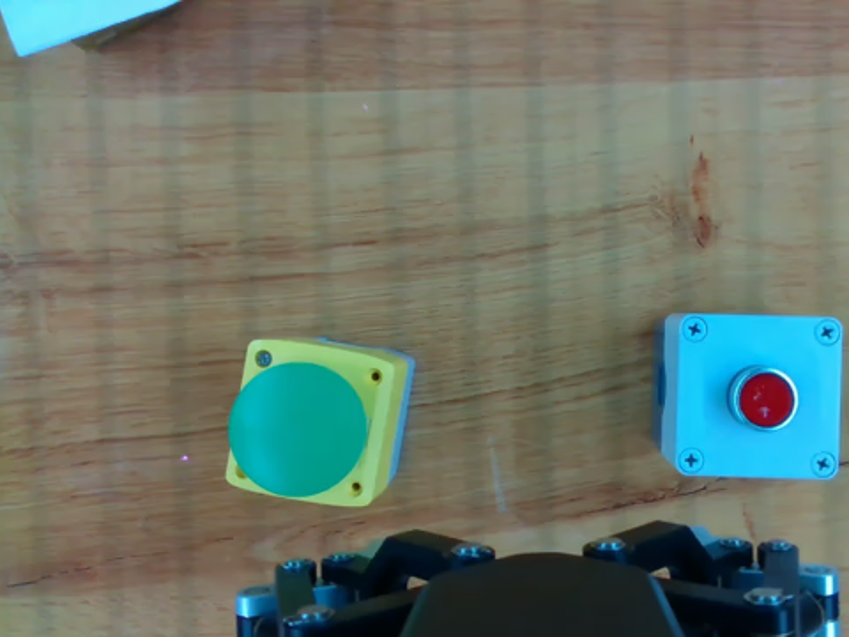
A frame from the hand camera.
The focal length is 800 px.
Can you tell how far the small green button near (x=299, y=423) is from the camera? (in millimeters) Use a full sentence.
The depth of the small green button near (x=299, y=423) is 363 millimeters.
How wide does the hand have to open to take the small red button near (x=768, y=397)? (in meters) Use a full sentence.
In reality, the small red button near (x=768, y=397) is 0.025 meters wide.
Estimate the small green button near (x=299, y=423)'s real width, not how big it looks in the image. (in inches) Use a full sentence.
The small green button near (x=299, y=423) is roughly 2.4 inches across.
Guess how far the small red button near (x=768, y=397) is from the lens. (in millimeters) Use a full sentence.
The depth of the small red button near (x=768, y=397) is 354 millimeters.
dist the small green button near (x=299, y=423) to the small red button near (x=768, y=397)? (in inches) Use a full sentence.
The distance separating the small green button near (x=299, y=423) and the small red button near (x=768, y=397) is roughly 8.3 inches.
